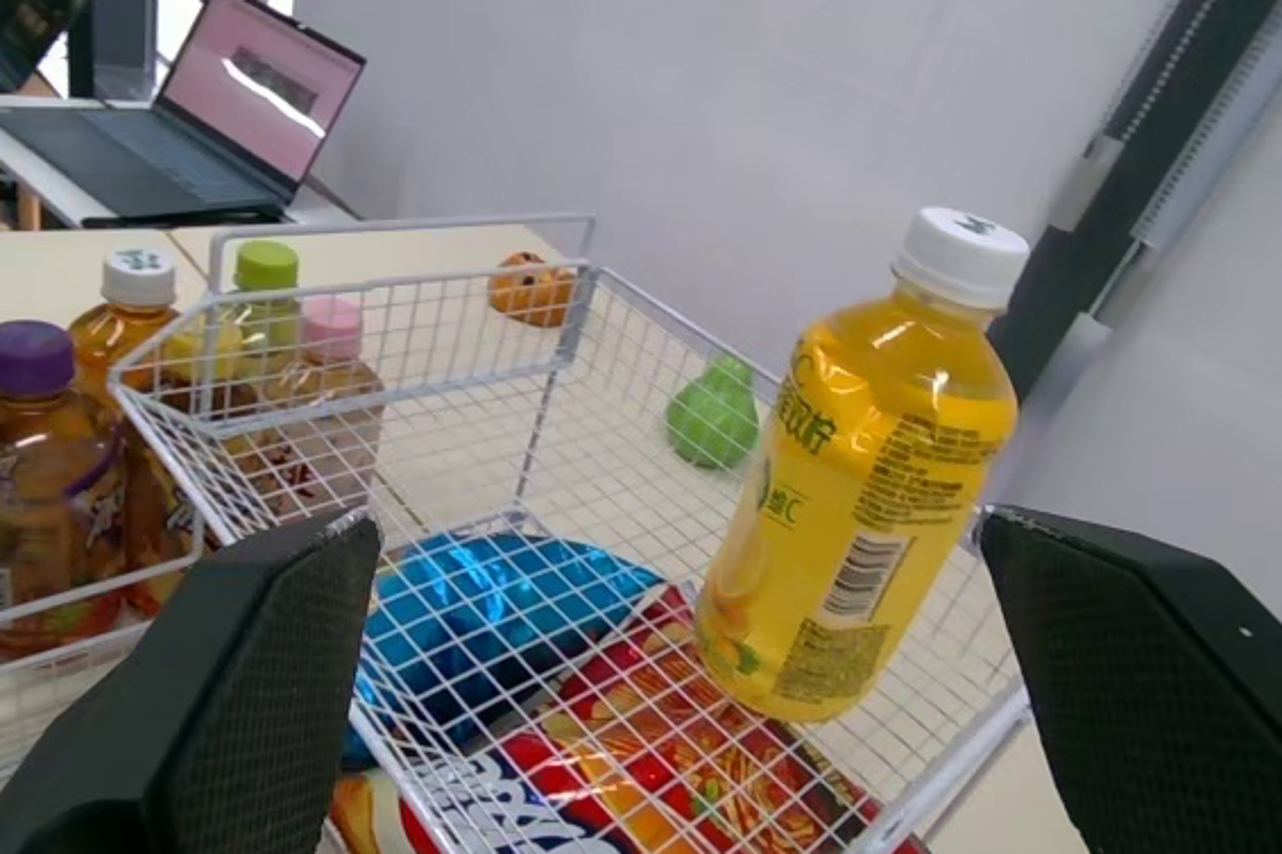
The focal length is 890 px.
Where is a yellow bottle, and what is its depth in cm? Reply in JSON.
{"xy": [889, 427], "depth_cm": 21.8}
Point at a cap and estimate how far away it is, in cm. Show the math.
Pixel: (963, 257)
Edge pixels: (909, 234), (1015, 282)
Size in the image = sqrt((1015 - 909)^2 + (282 - 234)^2) = 116 px
Real size ≈ 2.7 cm
Depth = focal length * real size / size in the image = 890 * 2.7 / 116 = 20.7 cm
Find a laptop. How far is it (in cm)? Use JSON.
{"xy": [238, 121], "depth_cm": 111.9}
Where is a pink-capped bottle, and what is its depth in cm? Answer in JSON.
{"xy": [334, 329], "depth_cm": 38.6}
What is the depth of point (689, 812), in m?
0.297
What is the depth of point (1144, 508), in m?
0.717
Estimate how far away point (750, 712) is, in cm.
31.3
